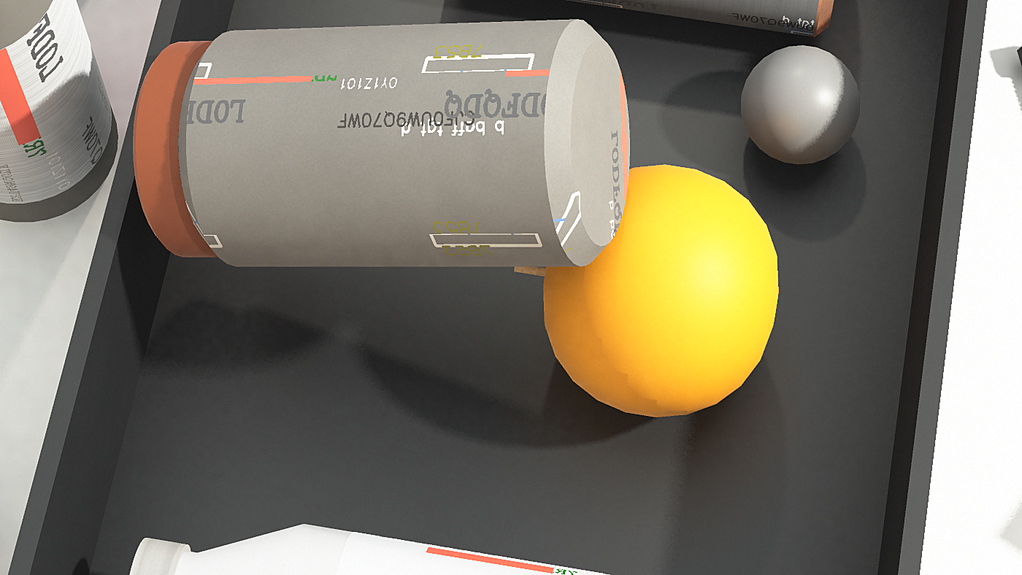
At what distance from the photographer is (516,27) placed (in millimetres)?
744

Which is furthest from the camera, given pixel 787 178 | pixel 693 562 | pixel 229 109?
pixel 787 178

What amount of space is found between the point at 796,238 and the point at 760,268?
0.258 feet

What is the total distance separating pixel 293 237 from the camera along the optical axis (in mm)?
757

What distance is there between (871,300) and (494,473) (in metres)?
0.14

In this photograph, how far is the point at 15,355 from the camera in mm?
848

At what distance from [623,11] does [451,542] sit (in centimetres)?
20.3

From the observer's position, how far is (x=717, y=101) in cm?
88.0

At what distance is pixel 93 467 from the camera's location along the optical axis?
0.80 m

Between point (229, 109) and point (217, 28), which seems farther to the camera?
point (217, 28)

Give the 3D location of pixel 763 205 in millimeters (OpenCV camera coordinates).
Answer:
(86, -28, 864)

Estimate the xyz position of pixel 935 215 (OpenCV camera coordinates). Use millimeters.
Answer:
(134, -23, 806)

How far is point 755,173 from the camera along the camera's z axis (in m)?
0.87

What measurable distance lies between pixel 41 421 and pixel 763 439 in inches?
9.32

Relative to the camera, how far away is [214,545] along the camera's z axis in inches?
32.20

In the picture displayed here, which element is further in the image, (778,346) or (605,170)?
(778,346)

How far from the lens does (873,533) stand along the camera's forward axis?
2.680ft
